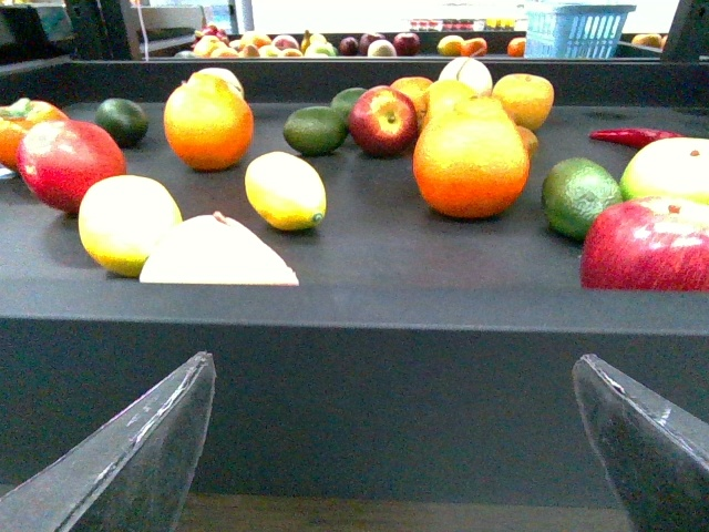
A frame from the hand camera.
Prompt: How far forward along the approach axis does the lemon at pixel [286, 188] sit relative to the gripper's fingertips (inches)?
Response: The lemon at pixel [286, 188] is 9.9 in ahead.

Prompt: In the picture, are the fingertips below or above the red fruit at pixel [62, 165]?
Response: The fingertips appear below the red fruit at pixel [62, 165] in the picture.

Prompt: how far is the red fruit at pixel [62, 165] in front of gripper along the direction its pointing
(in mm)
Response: 279 mm ahead.

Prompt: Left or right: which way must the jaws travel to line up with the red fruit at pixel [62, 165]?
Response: Left for the red fruit at pixel [62, 165].

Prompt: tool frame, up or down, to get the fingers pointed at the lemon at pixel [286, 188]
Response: In the gripper's frame, pointing straight at the lemon at pixel [286, 188] requires the gripper to move down.

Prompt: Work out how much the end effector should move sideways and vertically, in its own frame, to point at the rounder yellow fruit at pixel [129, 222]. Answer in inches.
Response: Move 6.1 in to the left and 1.7 in down.

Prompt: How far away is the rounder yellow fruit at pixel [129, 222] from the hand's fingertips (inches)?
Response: About 9.6 in straight-line.

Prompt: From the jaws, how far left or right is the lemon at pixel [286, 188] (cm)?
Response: I'd say 6.2 cm to the left.

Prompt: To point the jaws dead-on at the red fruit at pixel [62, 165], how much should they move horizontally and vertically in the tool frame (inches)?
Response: The in-plane displacement from the gripper axis to the red fruit at pixel [62, 165] amounts to 9.9 in to the left and 1.4 in down.

